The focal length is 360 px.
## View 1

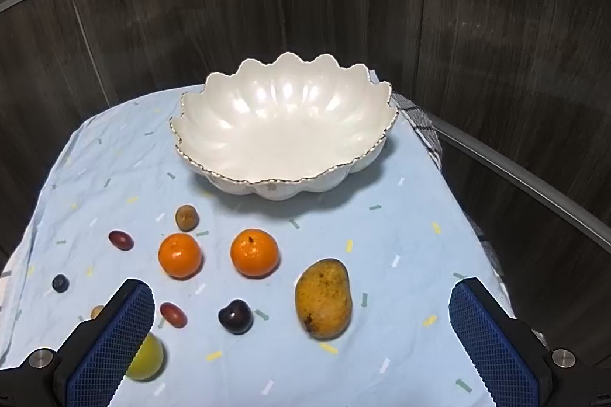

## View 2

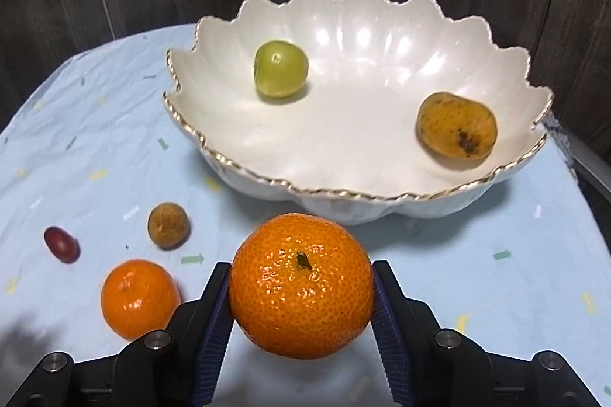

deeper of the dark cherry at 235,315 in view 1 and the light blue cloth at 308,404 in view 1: the dark cherry
